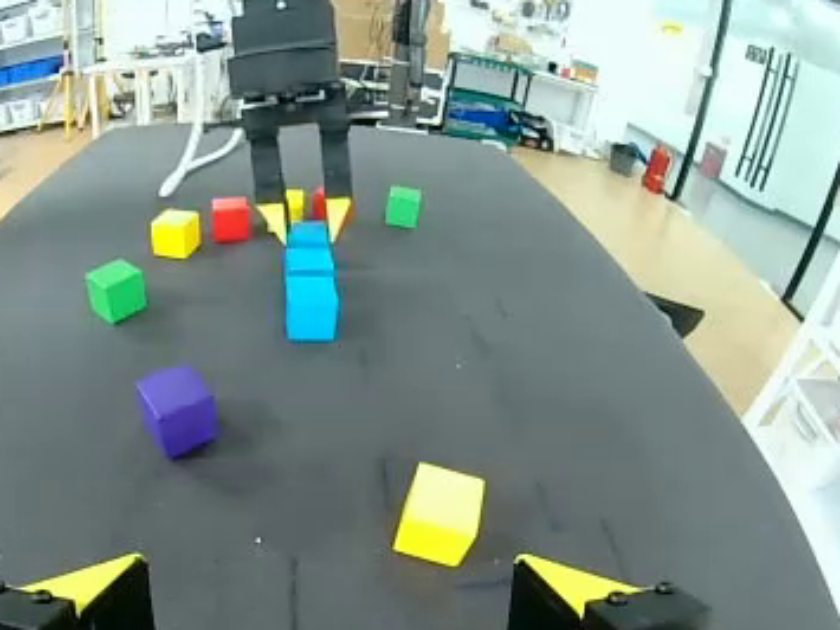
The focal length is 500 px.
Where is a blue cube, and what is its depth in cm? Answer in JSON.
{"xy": [311, 292], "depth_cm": 30.5}
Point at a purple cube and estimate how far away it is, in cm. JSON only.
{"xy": [178, 403], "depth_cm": 22.4}
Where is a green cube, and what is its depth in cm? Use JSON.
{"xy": [114, 287], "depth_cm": 29.7}
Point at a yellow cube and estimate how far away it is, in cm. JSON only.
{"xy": [441, 512], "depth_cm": 19.4}
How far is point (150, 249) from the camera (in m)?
0.392
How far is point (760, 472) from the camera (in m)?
0.266
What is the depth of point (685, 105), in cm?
330.1
